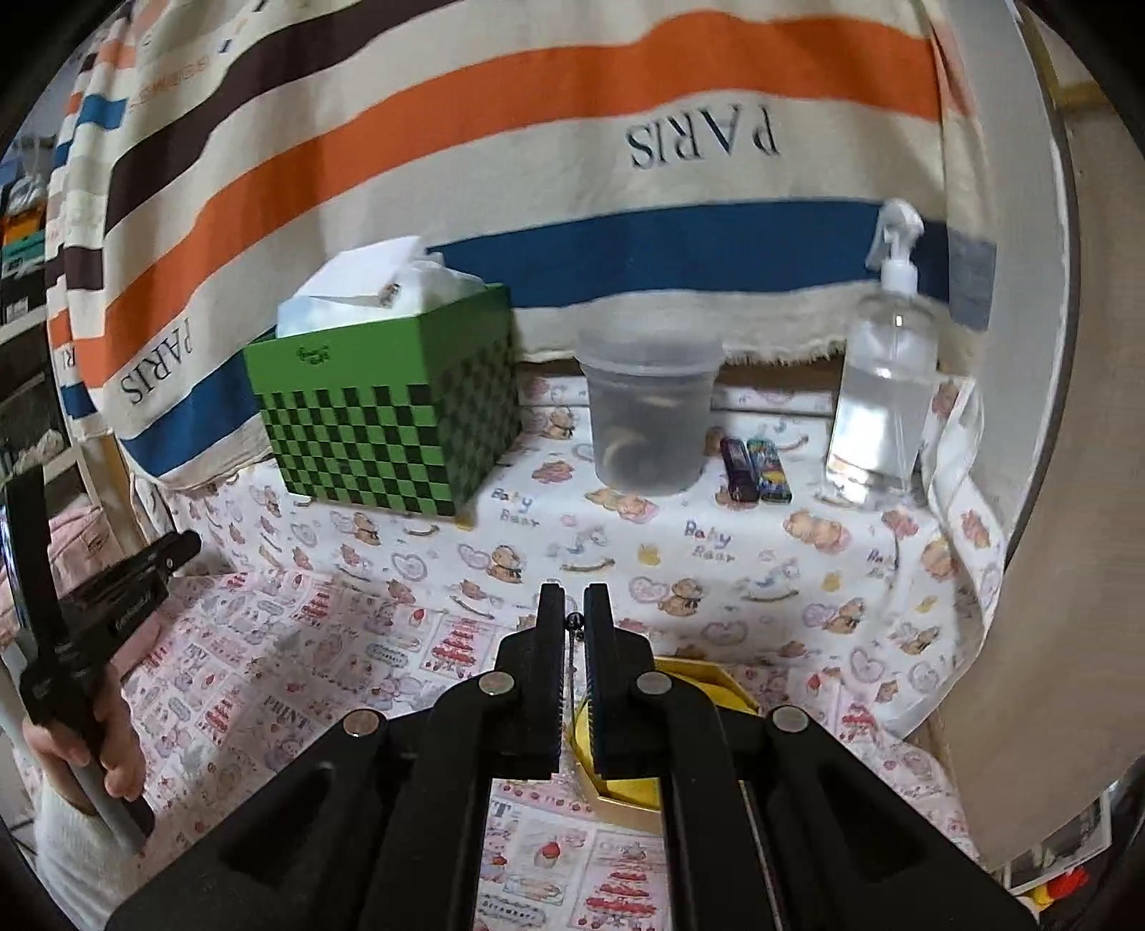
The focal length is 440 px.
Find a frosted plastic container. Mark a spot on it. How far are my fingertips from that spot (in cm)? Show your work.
Where the fingertips would meet: at (576, 603), depth ≈ 12.9 cm
Frosted plastic container: at (650, 382), depth ≈ 25.6 cm
Forward = object depth - fingertip depth = 25.6 - 12.9 = 12.7 cm
Right of the fingertips ≈ 4.5 cm
Down from the fingertips ≈ -9.6 cm
Distance = sqrt(forward^2 + right^2 + down^2) = sqrt(12.7^2 + 4.5^2 + (-9.6)^2) = 16.5 cm
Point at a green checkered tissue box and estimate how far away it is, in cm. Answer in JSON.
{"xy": [399, 415], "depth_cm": 25.1}
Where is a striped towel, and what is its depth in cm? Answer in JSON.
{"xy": [662, 160], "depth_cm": 24.0}
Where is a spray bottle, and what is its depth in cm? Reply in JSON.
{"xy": [892, 347], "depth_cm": 22.5}
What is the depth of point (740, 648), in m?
0.31
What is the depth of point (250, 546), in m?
0.44
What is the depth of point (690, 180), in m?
0.23
